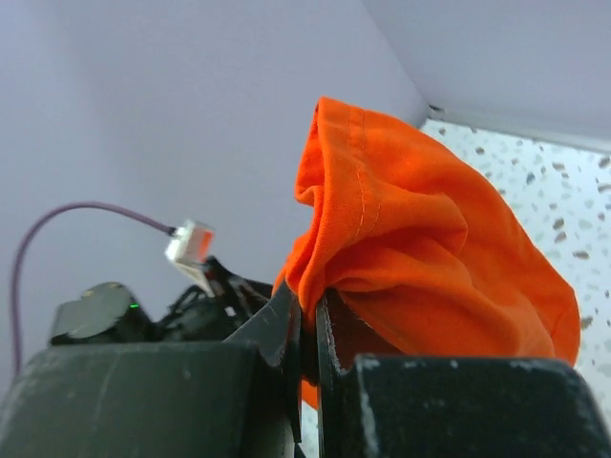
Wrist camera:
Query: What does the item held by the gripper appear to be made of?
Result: Fabric
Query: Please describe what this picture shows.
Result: A robotic gripper with dark fingers holds a bunched piece of orange cloth above a white surface with dark speckles, beside plain pale grey surfaces, while a blurred black device with a cable is visible at the left.
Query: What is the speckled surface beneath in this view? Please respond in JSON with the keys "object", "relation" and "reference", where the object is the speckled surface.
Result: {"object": "speckled surface", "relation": "under", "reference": "orange cloth"}
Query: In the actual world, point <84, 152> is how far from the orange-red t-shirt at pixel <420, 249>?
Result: 62 cm
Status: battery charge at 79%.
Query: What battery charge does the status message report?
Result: 79%
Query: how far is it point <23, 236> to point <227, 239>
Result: 34 cm
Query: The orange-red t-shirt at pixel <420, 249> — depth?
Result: 14 cm
